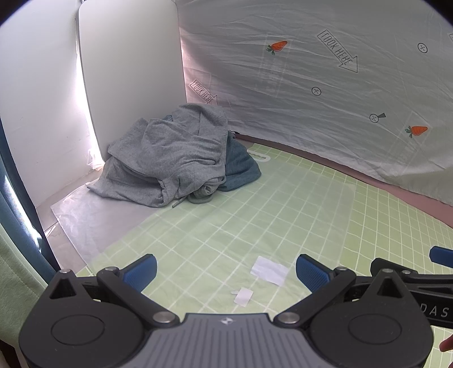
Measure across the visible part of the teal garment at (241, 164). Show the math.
Physical size ≈ 9.2 cm
Opposite edges: (225, 161), (259, 168)
Apparent size = √((259 − 225)² + (168 − 161)²) = 35 px
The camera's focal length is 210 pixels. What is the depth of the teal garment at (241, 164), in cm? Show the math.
Depth = focal length × physical size ÷ apparent size = 210 × 9.2 ÷ 35 = 55.2 cm
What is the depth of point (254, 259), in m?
0.35
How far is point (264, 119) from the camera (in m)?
0.69
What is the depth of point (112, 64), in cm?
46.0
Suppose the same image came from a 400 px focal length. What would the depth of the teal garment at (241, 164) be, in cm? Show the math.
Depth = focal length × physical size ÷ apparent size = 400 × 9.2 ÷ 35 = 105.1 cm
